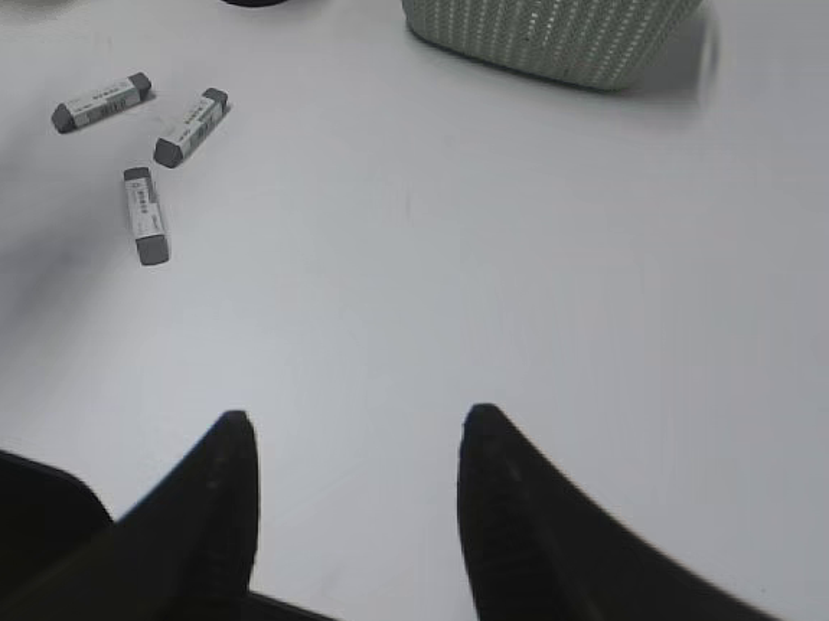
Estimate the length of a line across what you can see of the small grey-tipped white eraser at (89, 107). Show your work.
Physical size: about 6.1 cm
Edge pixels: (54, 122), (150, 83)
Apparent size = sqrt((150 - 54)^2 + (122 - 83)^2) = 104 px
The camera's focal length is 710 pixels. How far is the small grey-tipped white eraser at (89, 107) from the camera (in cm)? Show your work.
Depth = focal length * physical size / apparent size = 710 * 6.1 / 104 = 41.6 cm
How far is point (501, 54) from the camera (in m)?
0.466
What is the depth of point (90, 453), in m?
0.327
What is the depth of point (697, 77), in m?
0.486
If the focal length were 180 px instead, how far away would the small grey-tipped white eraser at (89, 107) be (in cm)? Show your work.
Depth = focal length * physical size / apparent size = 180 * 6.1 / 104 = 10.6 cm
